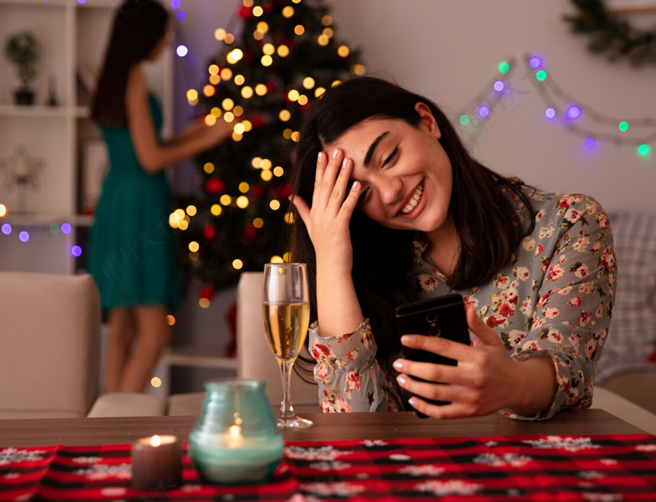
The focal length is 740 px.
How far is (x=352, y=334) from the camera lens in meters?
1.22

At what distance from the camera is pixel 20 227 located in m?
3.72

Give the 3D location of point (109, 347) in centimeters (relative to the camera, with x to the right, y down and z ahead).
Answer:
(-95, 42, 320)

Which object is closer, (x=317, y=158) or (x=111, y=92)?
(x=317, y=158)

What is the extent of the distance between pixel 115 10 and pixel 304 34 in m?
0.99

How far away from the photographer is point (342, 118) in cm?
131

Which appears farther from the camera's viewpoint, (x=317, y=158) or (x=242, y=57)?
(x=242, y=57)

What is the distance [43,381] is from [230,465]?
3.72 ft

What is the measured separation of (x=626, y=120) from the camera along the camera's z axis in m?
3.61

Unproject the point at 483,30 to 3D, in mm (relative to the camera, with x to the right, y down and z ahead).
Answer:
(777, -1103, 3681)

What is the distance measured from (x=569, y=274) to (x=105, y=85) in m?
2.32

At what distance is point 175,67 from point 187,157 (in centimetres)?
82

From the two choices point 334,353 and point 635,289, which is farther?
point 635,289

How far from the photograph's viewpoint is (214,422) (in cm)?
68

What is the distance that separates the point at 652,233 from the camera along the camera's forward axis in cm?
322

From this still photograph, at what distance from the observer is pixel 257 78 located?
3.08 metres

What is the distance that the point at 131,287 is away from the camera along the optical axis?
10.3 feet

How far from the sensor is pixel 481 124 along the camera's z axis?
367 cm

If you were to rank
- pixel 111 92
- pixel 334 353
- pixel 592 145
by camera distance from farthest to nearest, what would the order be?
pixel 592 145
pixel 111 92
pixel 334 353

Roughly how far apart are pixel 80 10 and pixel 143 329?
5.43 ft

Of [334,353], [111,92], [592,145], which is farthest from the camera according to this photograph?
[592,145]

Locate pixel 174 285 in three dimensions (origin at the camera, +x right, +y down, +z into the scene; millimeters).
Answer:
(-676, 152, 3232)

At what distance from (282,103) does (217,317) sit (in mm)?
1237
